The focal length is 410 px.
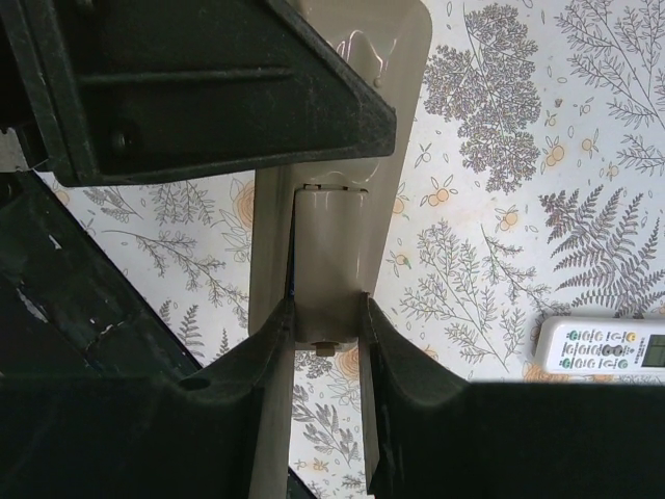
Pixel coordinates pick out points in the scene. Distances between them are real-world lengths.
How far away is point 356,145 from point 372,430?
0.075 metres

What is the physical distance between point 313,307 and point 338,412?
235 mm

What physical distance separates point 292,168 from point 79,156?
0.193 ft

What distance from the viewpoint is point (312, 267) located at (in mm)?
140

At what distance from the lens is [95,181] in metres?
0.093

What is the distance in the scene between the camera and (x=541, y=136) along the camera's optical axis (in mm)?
307

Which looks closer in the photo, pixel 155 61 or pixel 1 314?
pixel 155 61

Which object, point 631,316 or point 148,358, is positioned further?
point 631,316

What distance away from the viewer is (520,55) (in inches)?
11.41

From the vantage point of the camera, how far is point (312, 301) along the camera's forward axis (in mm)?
144

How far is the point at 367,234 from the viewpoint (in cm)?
14.1

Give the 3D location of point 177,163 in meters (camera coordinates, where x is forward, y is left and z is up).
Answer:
(0.104, 0.040, 0.023)

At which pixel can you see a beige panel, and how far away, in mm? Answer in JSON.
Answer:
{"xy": [330, 260], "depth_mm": 140}

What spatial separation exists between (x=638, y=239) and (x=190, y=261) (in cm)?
36.4

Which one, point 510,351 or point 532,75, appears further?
point 510,351

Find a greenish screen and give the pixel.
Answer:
(655, 351)

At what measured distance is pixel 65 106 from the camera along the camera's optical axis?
0.275ft

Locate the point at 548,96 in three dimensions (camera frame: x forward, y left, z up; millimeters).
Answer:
(299, -159, 117)

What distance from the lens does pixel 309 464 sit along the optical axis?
1.180 ft
